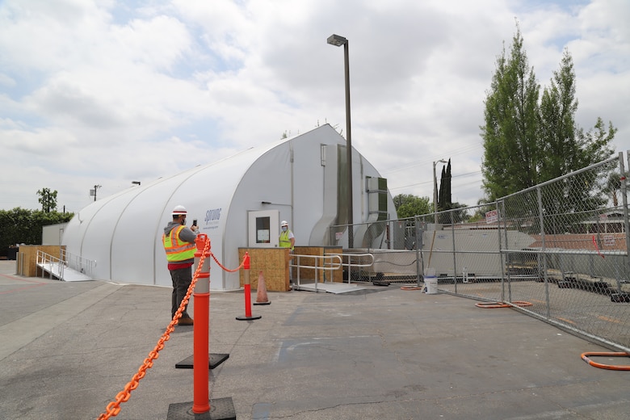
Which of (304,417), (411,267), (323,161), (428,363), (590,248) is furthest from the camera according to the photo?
(323,161)

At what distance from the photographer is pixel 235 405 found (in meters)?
3.85

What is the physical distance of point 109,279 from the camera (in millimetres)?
20000

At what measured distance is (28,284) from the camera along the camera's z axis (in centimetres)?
1593

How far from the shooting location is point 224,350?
5.74 metres

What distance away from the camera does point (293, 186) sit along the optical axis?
52.6 ft

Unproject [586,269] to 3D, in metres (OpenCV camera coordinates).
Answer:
(7.54, 1.65, 11.59)

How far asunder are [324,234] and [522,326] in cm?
1082

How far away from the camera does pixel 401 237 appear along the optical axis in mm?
17609

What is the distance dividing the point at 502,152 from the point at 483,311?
1299cm

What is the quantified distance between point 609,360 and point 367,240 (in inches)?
519

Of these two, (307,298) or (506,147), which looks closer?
(307,298)

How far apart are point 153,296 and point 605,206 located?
35.6 feet

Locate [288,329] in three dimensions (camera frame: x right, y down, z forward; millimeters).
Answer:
(-438, 2000, 6961)

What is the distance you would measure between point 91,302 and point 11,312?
1908 millimetres

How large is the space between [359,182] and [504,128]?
23.1 feet

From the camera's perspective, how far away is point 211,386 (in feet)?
14.2

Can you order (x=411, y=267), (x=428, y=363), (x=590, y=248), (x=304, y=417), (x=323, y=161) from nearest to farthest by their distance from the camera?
1. (x=304, y=417)
2. (x=428, y=363)
3. (x=590, y=248)
4. (x=411, y=267)
5. (x=323, y=161)

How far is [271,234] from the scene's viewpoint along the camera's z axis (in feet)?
44.4

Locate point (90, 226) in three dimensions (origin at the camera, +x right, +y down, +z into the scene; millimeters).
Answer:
(-12995, 960, 24203)

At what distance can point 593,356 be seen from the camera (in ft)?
17.1

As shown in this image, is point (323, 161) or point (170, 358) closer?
point (170, 358)

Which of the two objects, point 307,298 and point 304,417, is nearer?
point 304,417
